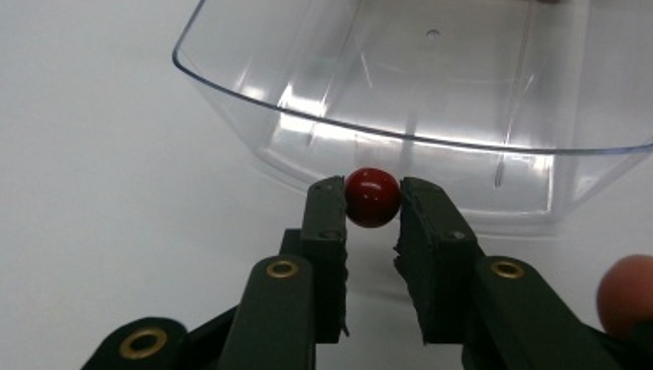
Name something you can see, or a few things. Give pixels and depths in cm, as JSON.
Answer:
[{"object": "drawer", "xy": [427, 107], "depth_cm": 16.7}, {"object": "small red ball", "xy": [371, 197], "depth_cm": 9.9}]

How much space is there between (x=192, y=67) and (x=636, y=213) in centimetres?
20.8

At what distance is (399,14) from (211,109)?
0.361 feet

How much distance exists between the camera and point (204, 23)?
224 mm

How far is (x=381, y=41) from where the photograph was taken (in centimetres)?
19.3

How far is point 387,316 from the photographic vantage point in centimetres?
12.5

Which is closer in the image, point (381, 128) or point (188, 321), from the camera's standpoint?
point (188, 321)

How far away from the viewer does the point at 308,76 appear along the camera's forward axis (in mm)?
188

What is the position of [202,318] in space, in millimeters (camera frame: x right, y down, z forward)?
(-43, 47, 135)

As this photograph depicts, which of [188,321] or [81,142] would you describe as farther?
[81,142]

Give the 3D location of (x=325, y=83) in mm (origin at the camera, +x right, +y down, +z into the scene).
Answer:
(0, -49, 184)

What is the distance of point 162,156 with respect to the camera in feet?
0.58

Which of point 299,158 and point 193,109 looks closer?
point 299,158

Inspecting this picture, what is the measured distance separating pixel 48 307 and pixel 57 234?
3.2 centimetres

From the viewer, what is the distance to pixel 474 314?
0.07 metres

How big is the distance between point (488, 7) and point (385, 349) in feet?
0.57

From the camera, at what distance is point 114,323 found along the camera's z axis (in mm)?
139

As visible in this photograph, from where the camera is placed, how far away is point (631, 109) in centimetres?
14.9
